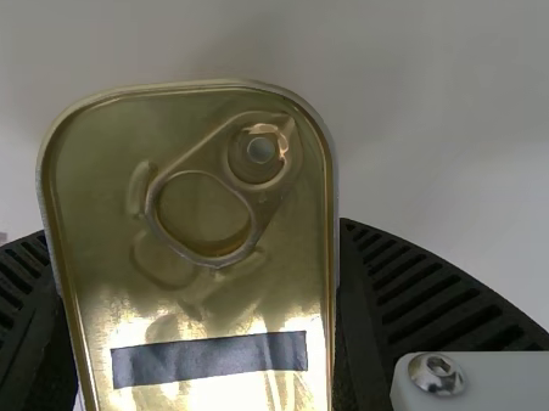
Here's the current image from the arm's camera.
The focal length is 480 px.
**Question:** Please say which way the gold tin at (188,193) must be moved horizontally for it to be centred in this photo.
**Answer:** Right.

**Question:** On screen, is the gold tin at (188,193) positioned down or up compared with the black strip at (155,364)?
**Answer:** Up.

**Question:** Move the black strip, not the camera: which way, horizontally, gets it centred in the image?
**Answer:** Right.

